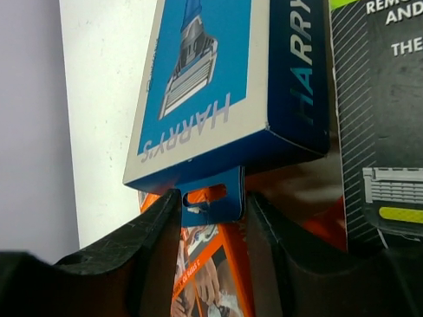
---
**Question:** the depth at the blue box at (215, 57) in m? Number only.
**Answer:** 0.148

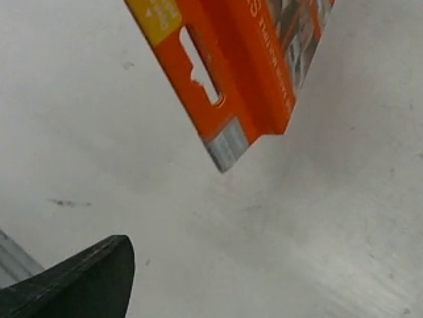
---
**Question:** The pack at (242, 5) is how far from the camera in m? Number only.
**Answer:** 0.175

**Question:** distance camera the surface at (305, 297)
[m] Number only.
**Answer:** 0.286

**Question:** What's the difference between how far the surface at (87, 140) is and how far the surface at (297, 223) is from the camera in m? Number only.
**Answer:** 0.058

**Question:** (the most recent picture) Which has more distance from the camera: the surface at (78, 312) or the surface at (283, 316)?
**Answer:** surface at (283, 316)

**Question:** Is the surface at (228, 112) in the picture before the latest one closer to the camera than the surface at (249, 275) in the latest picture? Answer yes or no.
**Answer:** yes

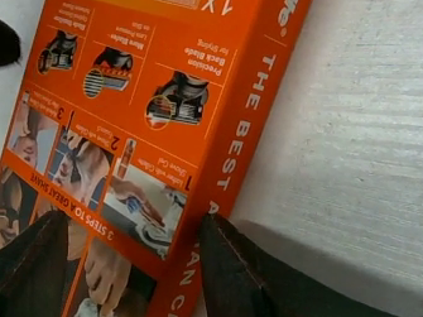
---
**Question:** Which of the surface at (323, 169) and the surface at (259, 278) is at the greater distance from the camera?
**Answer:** surface at (323, 169)

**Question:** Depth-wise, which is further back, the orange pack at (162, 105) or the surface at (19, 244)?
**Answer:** orange pack at (162, 105)

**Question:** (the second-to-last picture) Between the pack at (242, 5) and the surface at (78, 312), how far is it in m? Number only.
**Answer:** 0.111

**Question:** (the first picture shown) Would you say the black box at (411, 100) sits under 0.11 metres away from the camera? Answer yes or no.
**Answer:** yes

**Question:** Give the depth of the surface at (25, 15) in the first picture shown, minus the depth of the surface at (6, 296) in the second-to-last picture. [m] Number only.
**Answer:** 0.521

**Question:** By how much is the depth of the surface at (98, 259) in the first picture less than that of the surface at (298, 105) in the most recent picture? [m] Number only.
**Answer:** 0.077

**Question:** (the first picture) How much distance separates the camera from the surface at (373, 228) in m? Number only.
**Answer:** 0.088

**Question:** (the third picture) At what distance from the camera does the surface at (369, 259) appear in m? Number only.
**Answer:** 0.138

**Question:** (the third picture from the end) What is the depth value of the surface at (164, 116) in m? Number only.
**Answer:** 0.176

